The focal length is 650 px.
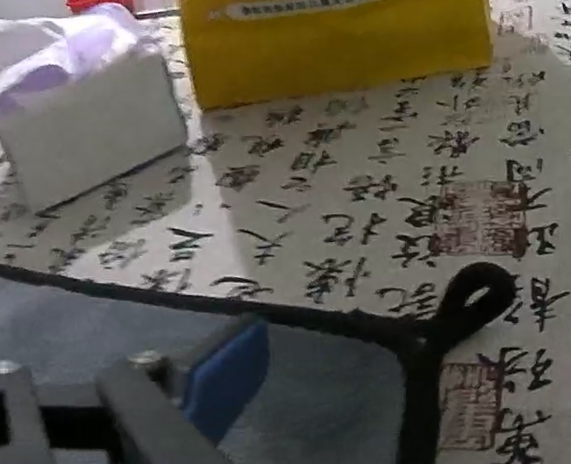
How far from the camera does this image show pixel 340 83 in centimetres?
36.5

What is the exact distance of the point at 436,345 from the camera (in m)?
0.20

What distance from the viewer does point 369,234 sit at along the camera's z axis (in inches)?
10.45

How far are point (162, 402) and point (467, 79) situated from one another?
1.005 ft

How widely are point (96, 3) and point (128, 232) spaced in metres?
2.72

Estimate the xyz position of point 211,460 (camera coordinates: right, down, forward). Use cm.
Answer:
(-0.9, 2.6, 7.2)

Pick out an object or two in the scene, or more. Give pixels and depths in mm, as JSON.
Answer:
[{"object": "towel", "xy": [23, 347], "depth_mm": 243}]

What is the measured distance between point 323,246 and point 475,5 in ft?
0.56

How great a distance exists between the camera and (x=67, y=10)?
2975mm

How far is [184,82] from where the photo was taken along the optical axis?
16.82 inches

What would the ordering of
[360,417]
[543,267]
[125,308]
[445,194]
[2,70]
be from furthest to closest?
[2,70]
[445,194]
[125,308]
[543,267]
[360,417]

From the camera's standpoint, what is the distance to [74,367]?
0.23 meters

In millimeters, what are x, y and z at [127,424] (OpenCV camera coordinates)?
(-21, 25, 81)

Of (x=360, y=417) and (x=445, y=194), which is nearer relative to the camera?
(x=360, y=417)

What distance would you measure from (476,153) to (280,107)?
128mm

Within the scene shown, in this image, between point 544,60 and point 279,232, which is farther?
point 544,60

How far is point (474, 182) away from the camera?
275 mm

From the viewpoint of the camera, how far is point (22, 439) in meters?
0.08
